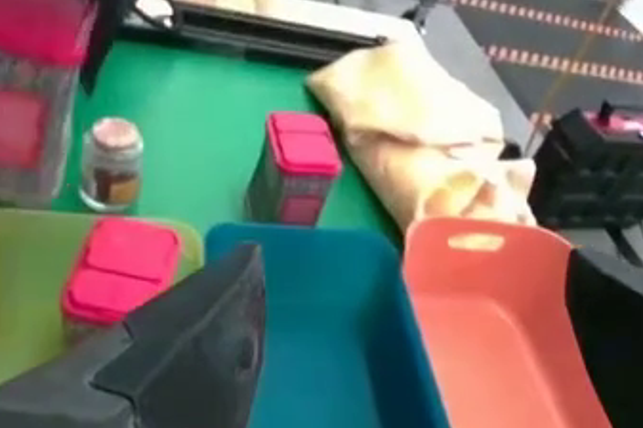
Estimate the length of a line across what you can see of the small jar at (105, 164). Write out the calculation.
Physical size ≈ 3.9 cm
Edges: (82, 163), (141, 166)
Apparent size = √((141 − 82)² + (166 − 163)²) = 59 px
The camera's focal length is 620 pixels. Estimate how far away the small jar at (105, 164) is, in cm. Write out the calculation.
Depth = focal length × physical size / apparent size = 620 × 3.9 / 59 = 41.0 cm
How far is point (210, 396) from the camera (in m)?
0.08
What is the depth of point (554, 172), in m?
1.91
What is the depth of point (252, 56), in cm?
67.1
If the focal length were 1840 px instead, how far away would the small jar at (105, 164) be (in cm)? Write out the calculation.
Depth = focal length × physical size / apparent size = 1840 × 3.9 / 59 = 121.6 cm
